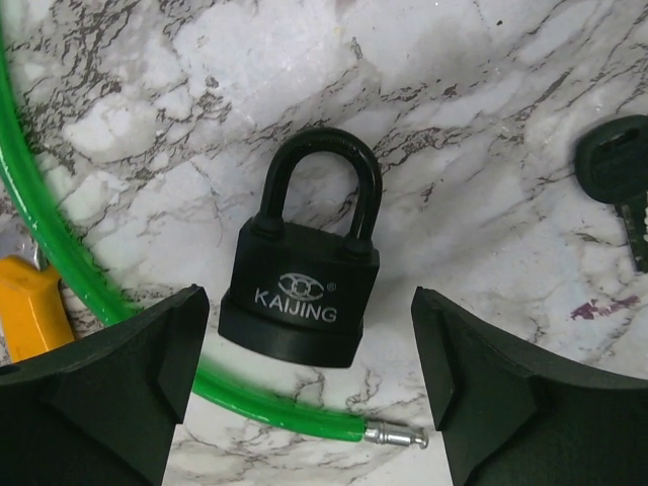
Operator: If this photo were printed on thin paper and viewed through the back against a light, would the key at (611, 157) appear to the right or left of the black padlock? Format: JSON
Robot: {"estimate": "left"}
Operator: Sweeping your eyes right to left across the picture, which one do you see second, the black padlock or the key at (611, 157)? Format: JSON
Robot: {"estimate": "the black padlock"}
